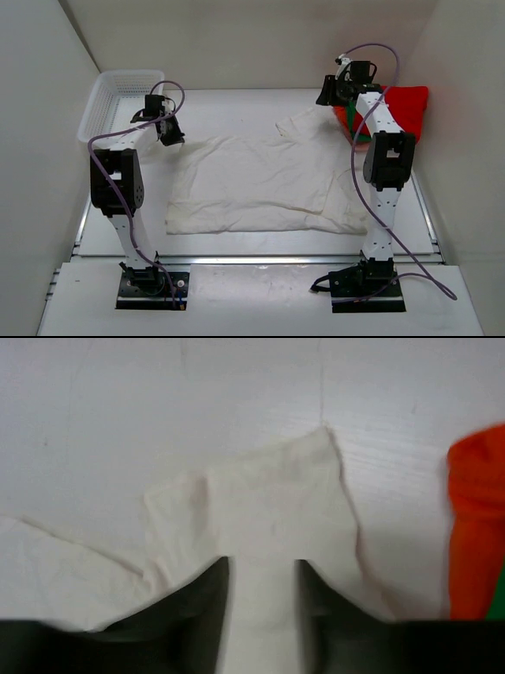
From the fingertips, the distance to the orange t-shirt near x=483, y=508 comes to 124mm.
